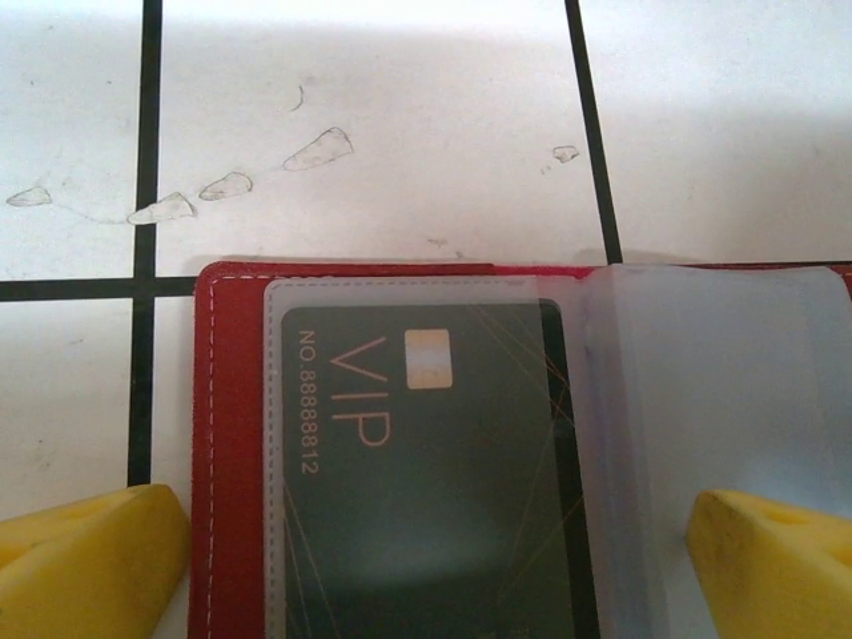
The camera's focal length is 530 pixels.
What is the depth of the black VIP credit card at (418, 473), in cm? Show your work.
Physical span ≈ 5.3 cm
Opposite edges: (285, 477), (578, 469)
Span in pixels = sqrt((578 - 285)^2 + (477 - 469)^2) = 293 px
Distance = focal length * physical span / span in pixels = 530 * 5.3 / 293 = 9.6 cm
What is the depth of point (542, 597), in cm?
9.3
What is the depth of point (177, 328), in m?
0.10
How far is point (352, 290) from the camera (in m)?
0.10
